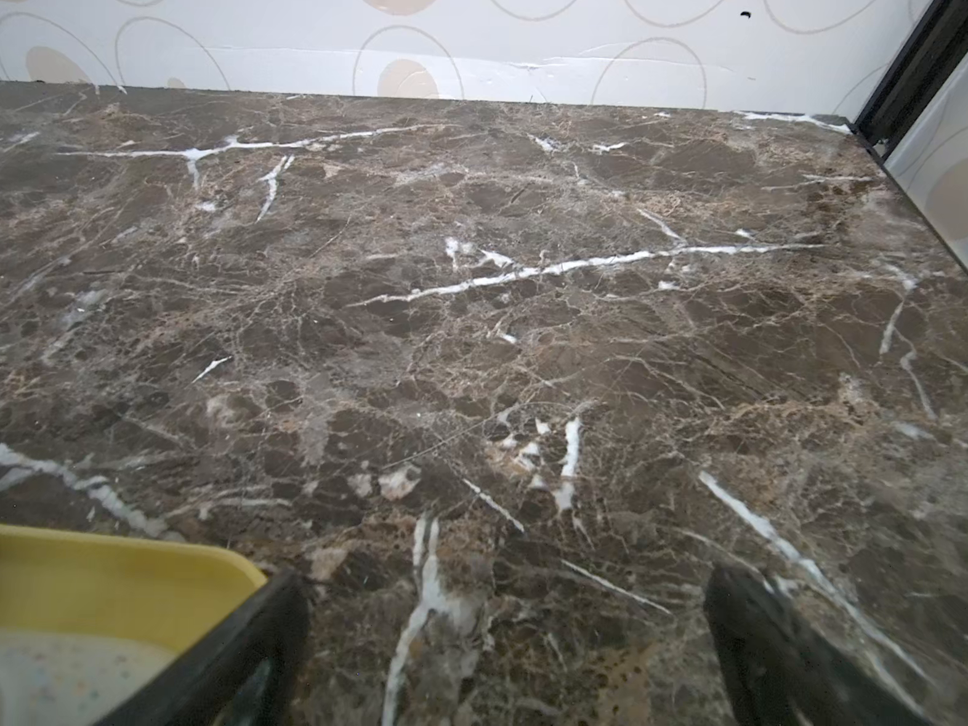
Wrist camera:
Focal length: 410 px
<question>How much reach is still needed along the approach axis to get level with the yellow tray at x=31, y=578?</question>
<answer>roughly 3.4 cm</answer>
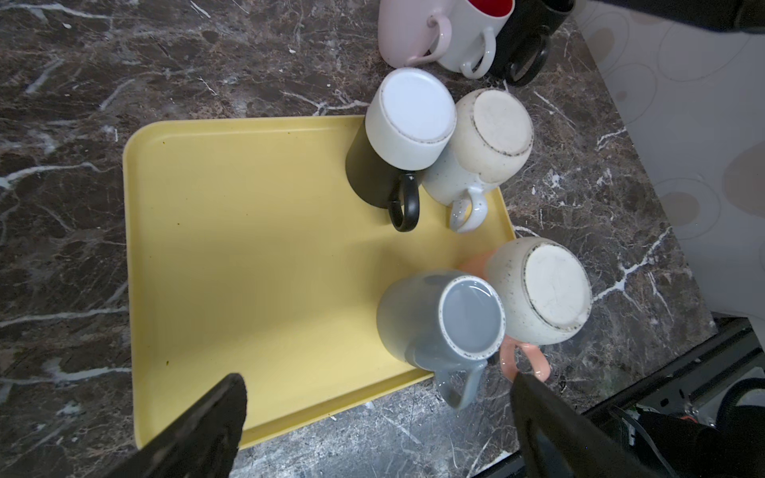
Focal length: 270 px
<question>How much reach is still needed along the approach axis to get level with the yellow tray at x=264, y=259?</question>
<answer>roughly 15.7 cm</answer>
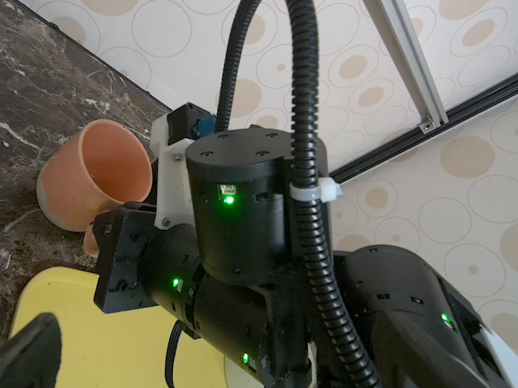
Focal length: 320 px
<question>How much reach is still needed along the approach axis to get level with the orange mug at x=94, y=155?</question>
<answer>roughly 26.9 cm</answer>
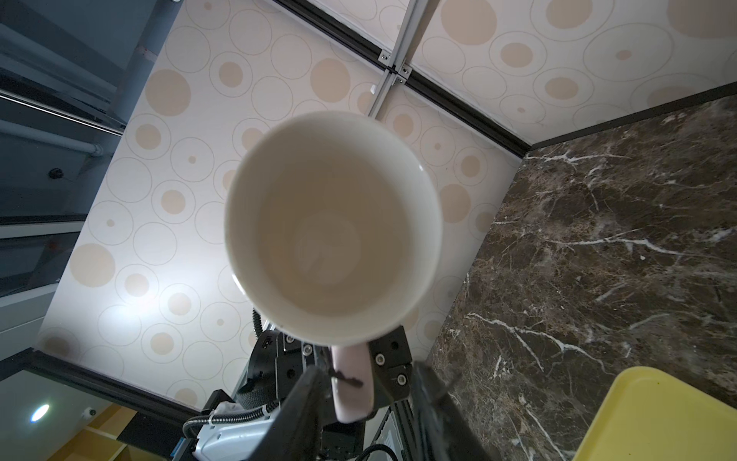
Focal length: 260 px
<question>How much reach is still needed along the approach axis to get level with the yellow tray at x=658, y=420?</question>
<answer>roughly 8.8 cm</answer>
